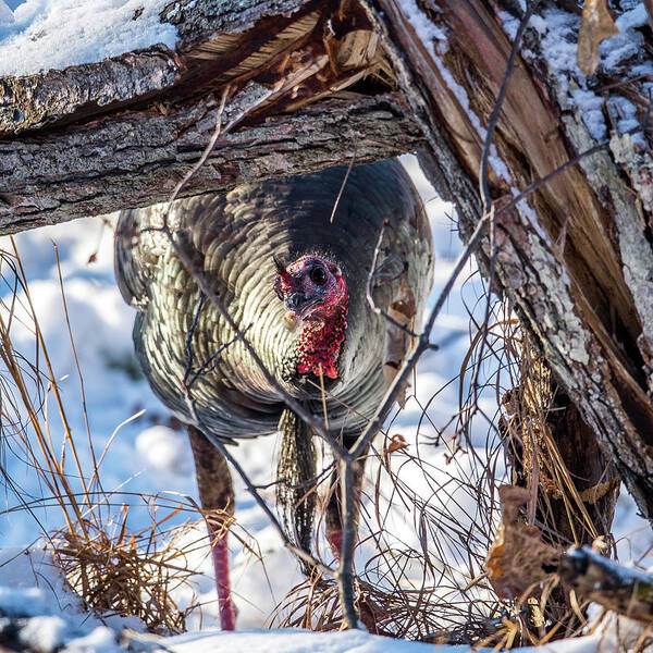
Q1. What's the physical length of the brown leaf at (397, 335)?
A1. 0.12 m

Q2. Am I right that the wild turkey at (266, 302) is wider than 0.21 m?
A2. yes

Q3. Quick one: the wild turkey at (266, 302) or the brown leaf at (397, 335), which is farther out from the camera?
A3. the wild turkey

